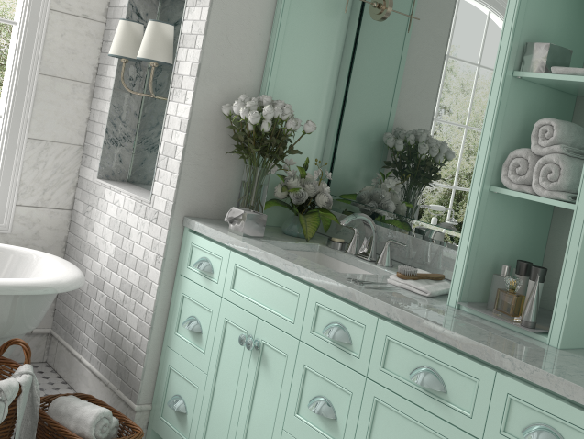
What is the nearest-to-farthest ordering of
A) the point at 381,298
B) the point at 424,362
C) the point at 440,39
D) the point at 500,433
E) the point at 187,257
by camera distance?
the point at 500,433 < the point at 424,362 < the point at 381,298 < the point at 440,39 < the point at 187,257

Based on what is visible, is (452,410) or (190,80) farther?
(190,80)

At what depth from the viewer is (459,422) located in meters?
2.47

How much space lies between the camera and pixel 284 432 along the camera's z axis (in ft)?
10.4

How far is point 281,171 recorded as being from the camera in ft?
13.6

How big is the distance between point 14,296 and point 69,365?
3.60 feet

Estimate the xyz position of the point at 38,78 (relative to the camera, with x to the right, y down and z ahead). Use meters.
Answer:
(-1.42, -0.79, 4.64)

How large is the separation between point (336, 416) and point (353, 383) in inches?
6.2

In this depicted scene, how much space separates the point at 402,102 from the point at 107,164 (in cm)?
180

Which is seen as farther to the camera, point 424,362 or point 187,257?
point 187,257

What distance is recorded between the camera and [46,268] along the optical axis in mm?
4283

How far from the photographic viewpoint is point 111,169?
4.69 meters

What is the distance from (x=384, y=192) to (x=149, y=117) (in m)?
1.51

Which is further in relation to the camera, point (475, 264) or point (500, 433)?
point (475, 264)

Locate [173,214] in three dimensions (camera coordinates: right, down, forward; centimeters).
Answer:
(-56, -3, 393)

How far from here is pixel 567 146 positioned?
8.73 ft

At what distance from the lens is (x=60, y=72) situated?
4696 mm

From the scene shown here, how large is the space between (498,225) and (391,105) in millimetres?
1164

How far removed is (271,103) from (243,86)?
11.0 inches

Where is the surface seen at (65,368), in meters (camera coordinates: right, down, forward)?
(-1.28, 0.84, 4.78)

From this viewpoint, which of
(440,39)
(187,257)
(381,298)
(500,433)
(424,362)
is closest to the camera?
(500,433)

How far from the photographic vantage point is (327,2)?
4.10 m

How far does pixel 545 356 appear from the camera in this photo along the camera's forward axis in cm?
239
